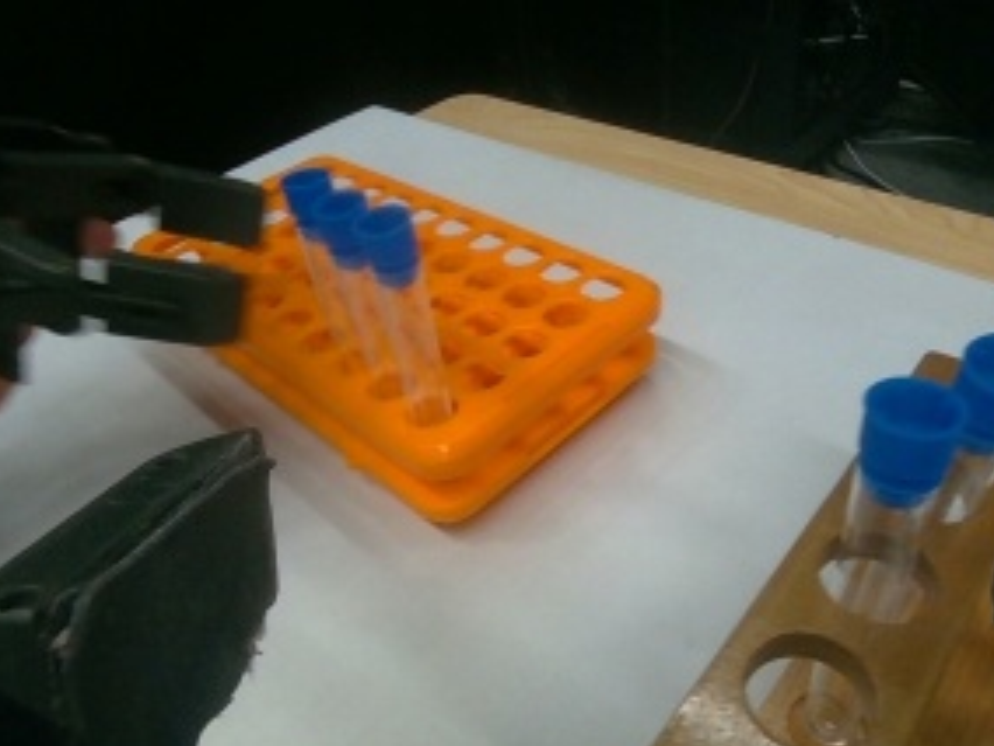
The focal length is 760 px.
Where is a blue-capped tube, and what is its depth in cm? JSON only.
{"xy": [383, 229], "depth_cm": 20.5}
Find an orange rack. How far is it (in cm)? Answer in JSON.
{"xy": [544, 309], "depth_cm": 29.3}
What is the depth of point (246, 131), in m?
1.157
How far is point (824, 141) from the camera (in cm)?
168.6
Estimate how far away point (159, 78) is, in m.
1.023
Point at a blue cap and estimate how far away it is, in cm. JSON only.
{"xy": [915, 422], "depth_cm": 12.5}
